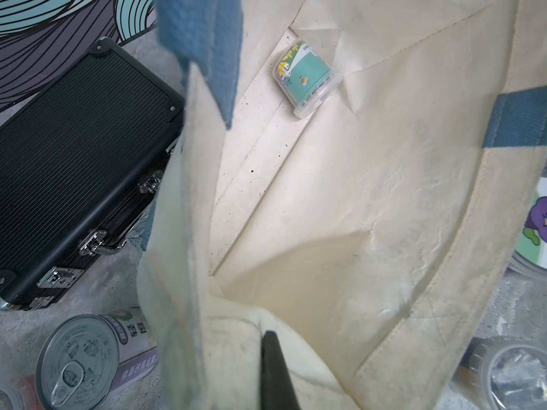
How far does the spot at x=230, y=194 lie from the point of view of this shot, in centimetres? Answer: Estimated at 29.8 cm.
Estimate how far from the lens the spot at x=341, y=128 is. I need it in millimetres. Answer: The camera is 312 mm from the spot at x=341, y=128.
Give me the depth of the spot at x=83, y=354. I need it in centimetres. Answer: Somewhere near 18.3 cm.
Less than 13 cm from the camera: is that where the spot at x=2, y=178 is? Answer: no
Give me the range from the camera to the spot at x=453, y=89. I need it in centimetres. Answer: It's about 21.7 cm away.
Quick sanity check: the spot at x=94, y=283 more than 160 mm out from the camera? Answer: yes
